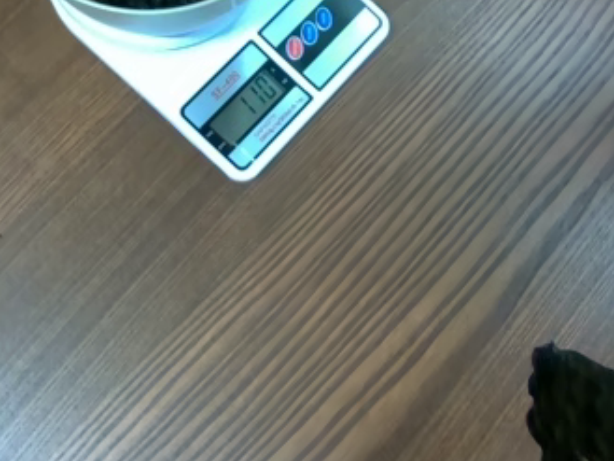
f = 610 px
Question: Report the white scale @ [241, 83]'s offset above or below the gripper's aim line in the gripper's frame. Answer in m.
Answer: Down: 0.052 m

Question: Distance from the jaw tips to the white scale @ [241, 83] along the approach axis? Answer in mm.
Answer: 294 mm

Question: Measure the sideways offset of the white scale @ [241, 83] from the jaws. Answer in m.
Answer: Left: 0.013 m

